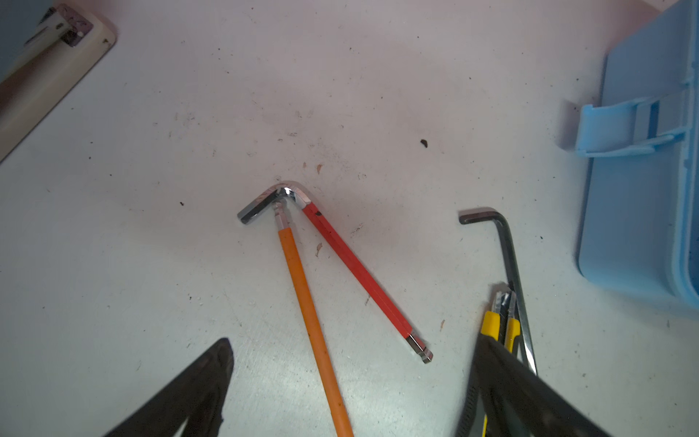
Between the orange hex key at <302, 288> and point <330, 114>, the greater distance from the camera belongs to point <330, 114>.
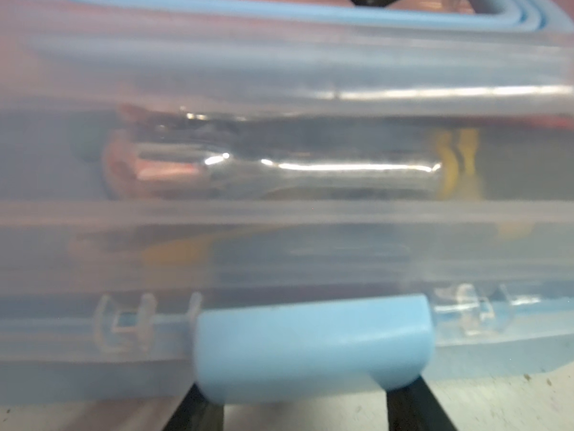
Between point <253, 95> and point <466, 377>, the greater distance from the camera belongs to point <466, 377>.
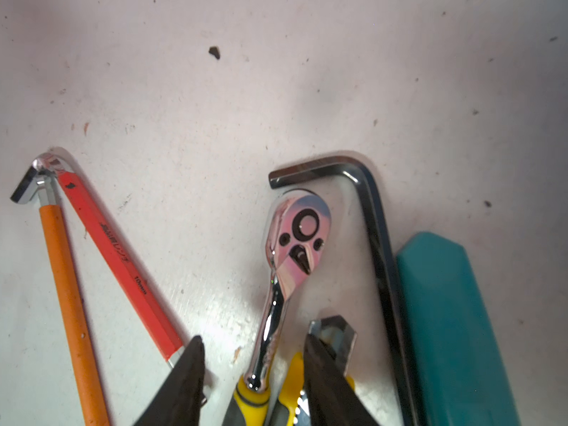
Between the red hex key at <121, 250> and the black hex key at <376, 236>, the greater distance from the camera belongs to the red hex key.
